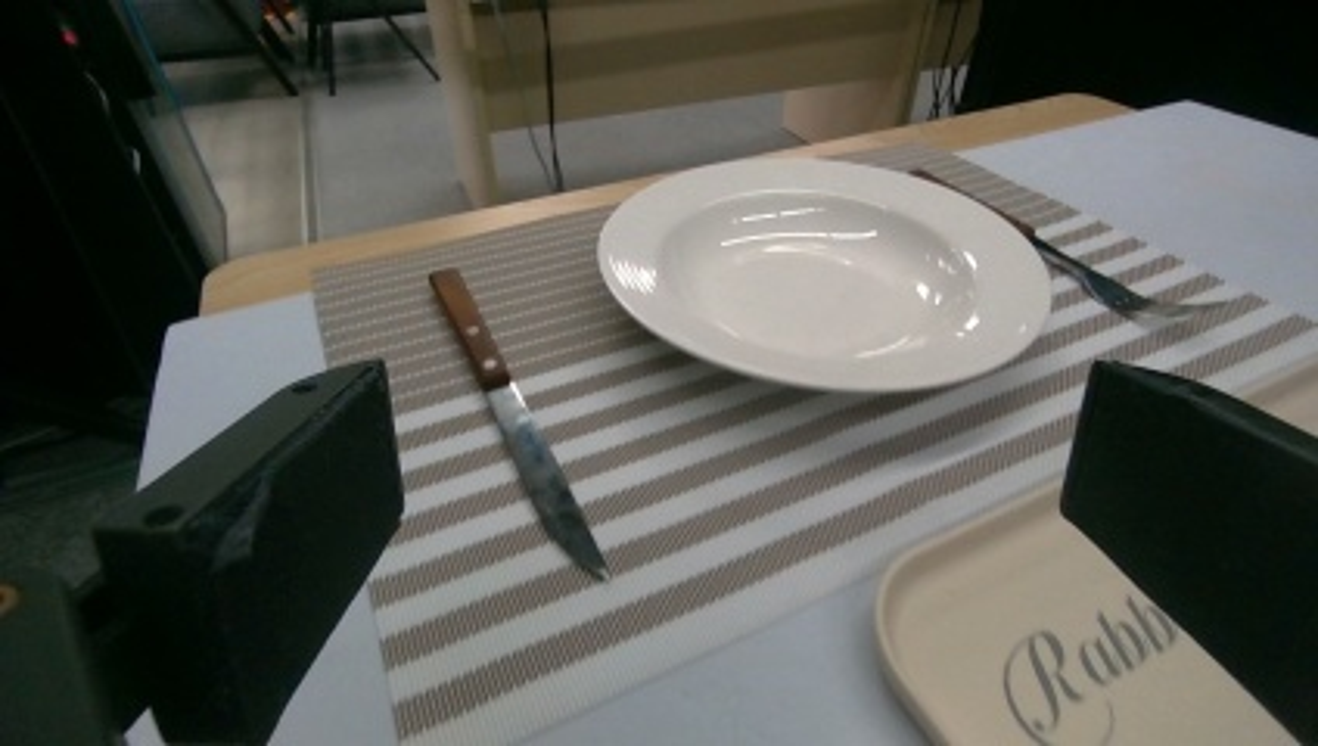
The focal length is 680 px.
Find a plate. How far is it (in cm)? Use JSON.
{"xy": [831, 275], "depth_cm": 36.6}
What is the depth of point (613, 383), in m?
0.306
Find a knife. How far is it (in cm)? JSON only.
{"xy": [542, 474], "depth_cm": 26.0}
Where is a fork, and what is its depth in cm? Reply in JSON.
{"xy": [1136, 306], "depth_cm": 35.1}
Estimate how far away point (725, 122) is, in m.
2.538
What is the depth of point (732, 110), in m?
2.634
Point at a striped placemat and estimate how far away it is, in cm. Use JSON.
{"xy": [756, 486], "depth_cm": 26.0}
